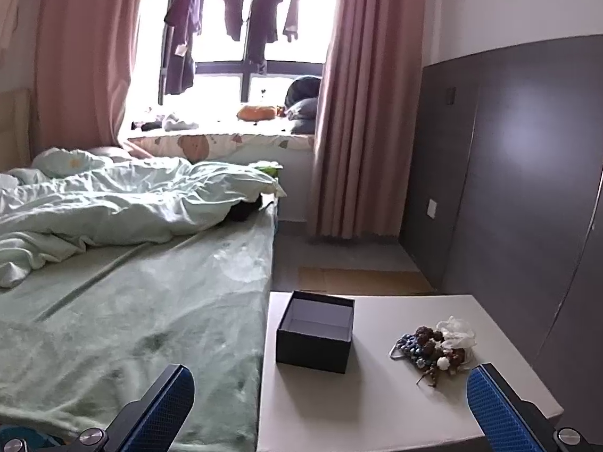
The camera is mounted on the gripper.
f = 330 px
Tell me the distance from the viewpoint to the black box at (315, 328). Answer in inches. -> Approximately 17.7 inches.
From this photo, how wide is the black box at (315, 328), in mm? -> I'd estimate 102 millimeters.
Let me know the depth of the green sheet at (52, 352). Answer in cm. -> Depth: 36.6 centimeters.
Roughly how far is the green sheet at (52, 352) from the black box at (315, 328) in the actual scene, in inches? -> It's about 16.7 inches.
